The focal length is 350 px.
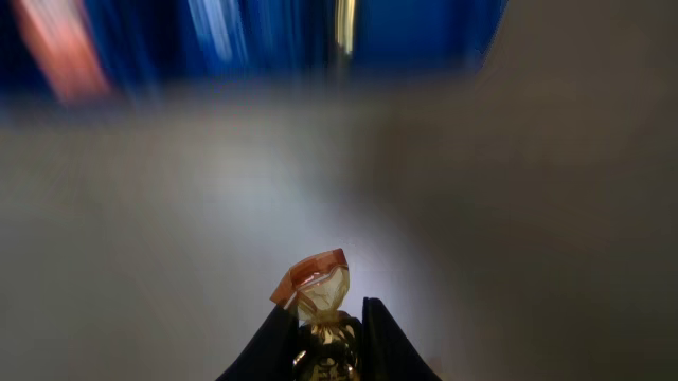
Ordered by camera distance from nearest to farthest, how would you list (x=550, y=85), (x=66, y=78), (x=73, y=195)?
(x=66, y=78) < (x=550, y=85) < (x=73, y=195)

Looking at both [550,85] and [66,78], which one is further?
[550,85]

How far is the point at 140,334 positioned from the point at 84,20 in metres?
0.222

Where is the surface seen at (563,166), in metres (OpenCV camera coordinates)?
(0.160, -0.019, 0.244)

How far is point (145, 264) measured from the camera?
0.264 meters

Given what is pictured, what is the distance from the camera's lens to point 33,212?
0.872 feet

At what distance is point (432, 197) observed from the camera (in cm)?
25.0

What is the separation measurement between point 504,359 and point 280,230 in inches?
7.55

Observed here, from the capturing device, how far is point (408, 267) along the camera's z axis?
254mm

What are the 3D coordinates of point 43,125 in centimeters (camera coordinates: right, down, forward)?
(-22.2, -5.2, 26.1)

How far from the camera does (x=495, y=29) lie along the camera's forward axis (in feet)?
0.787

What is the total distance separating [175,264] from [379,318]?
0.225 meters

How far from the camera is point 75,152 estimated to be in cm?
26.1

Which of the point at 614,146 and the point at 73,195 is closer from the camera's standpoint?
the point at 614,146

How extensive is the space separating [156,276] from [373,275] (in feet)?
0.542

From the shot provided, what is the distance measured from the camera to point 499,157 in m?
0.246

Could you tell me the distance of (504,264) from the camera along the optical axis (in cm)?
25.0

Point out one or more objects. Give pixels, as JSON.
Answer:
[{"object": "gold-wrapped candy", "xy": [319, 277]}]
